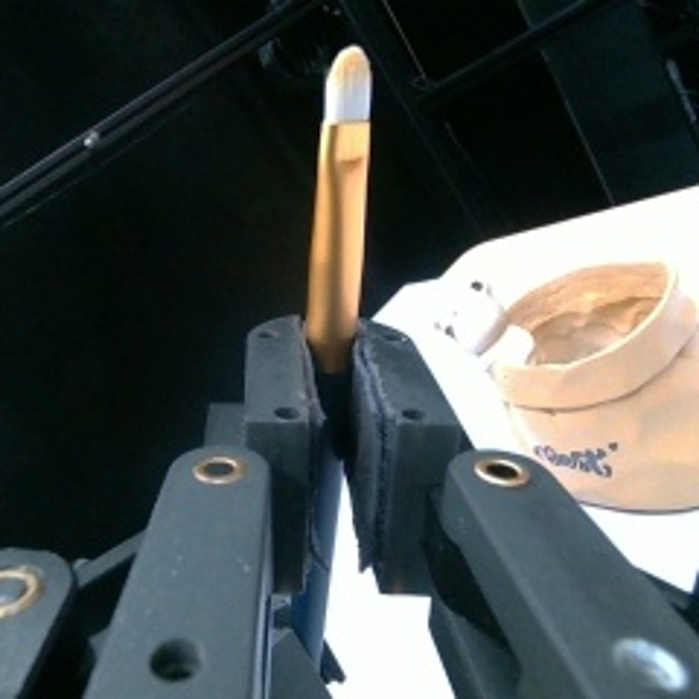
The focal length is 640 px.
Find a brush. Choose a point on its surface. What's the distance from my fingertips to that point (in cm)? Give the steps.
Where the fingertips would meet: at (319, 386), depth ≈ 11.2 cm
Brush: at (336, 249), depth ≈ 9.4 cm
Ahead = object depth − fingertip depth = 9.4 − 11.2 = -1.8 cm
Right of the fingertips ≈ 0.1 cm
Down from the fingertips ≈ -2.1 cm
Total distance = √(ahead² + right² + down²) = √((-1.8)² + 0.1² + (-2.1)²) = 2.8 cm
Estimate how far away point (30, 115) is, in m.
1.123
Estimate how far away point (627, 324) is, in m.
0.260
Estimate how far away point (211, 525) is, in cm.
6.1
